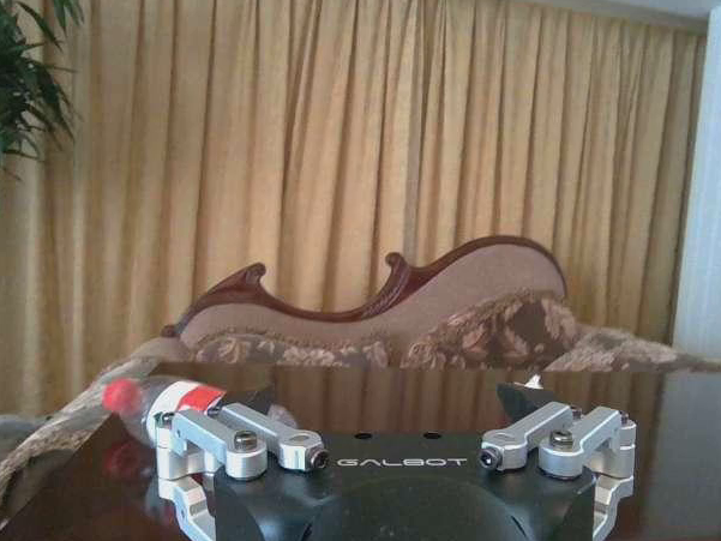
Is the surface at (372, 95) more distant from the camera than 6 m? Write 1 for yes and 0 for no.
0
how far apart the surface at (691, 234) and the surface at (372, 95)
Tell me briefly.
Roughly 1.75 m in a straight line.
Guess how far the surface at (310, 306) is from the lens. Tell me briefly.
Depth: 2.43 m.
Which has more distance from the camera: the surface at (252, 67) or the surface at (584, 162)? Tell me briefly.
The more distant is the surface at (584, 162).
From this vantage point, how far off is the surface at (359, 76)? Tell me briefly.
2.43 m from the camera.
